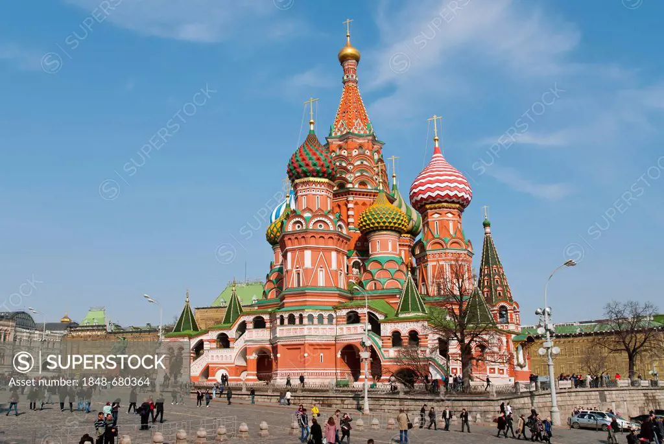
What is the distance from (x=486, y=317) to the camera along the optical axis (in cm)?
4084

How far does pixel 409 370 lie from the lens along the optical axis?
4050cm

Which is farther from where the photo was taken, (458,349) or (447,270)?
(447,270)

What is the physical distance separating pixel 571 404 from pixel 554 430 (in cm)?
1521

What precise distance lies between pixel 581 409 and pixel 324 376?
1751 cm

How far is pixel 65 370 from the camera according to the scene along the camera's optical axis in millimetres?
18531

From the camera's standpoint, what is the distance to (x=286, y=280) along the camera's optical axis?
45.8 meters

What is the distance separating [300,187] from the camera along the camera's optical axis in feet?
156

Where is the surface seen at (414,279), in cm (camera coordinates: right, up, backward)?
(723, -505, -5400)

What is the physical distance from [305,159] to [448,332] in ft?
61.0

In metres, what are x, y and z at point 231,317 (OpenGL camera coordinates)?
(-8.26, -7.86, -50.91)

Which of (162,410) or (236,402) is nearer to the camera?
(162,410)

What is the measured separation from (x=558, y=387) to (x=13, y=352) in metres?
34.9

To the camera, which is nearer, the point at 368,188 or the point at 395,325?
the point at 395,325

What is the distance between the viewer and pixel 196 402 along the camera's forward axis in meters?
33.9

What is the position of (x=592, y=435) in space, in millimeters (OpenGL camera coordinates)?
(11456, -9416, -27156)

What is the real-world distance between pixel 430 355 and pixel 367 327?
5083 millimetres

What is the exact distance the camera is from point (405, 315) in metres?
41.9

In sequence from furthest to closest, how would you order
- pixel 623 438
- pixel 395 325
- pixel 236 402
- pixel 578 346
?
pixel 578 346
pixel 395 325
pixel 236 402
pixel 623 438

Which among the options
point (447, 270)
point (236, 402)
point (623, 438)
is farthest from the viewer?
point (447, 270)

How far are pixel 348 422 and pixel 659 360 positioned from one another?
6333 cm

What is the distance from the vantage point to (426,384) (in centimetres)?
3475

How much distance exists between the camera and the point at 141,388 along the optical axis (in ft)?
66.0
